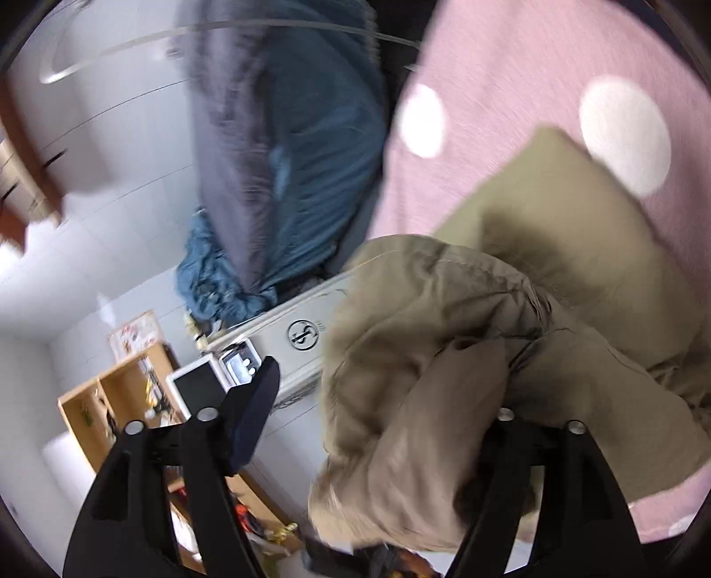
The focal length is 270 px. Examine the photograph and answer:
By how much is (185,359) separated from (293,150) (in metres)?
1.943

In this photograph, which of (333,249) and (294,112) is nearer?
(294,112)

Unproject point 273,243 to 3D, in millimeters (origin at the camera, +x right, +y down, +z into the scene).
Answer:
(-349, -191, 1134)

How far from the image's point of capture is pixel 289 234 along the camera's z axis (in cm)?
114.7

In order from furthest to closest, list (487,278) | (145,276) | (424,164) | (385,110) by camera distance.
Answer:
(145,276)
(385,110)
(424,164)
(487,278)

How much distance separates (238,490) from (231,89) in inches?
65.53

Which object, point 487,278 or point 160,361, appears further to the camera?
point 160,361

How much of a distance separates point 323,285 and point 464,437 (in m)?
1.278

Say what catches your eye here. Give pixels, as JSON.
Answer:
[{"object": "coat", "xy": [445, 356]}, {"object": "pink sheet", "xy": [533, 80]}]

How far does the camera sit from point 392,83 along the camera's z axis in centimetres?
62.3

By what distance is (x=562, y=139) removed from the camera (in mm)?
111

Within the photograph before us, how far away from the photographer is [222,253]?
1.484 m

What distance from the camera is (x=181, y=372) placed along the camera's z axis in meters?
1.114

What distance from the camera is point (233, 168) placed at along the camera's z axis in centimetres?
59.5

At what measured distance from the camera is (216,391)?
114.6 centimetres

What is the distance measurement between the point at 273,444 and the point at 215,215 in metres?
1.358

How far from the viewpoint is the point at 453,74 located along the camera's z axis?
14.8cm

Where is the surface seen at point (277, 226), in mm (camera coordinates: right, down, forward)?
(-301, -236, 1015)
